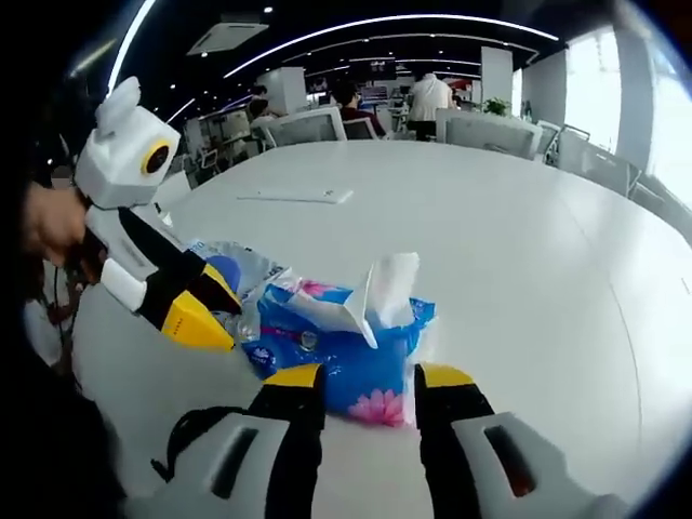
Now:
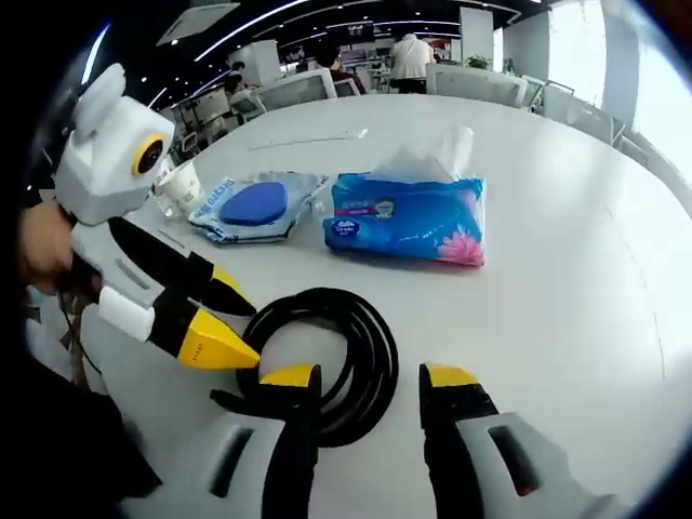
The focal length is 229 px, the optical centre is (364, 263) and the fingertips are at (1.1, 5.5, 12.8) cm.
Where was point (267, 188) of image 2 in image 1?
[226, 263]
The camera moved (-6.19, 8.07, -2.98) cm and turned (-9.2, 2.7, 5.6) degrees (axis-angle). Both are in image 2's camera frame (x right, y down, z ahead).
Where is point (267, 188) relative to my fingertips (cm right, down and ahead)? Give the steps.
Match in image 1: (226, 263)
Lens distortion: too large to triangulate
Estimated depth ~ 28.3 cm
Right of the camera ~ -13.3 cm
Down from the camera ~ -10.3 cm
Offset = (right, down, depth) - fingertips = (-13.3, -10.3, 28.3) - (1.1, 5.5, 12.8) = (-14.4, -15.8, 15.5) cm
Is that point where the fingertips would close? no
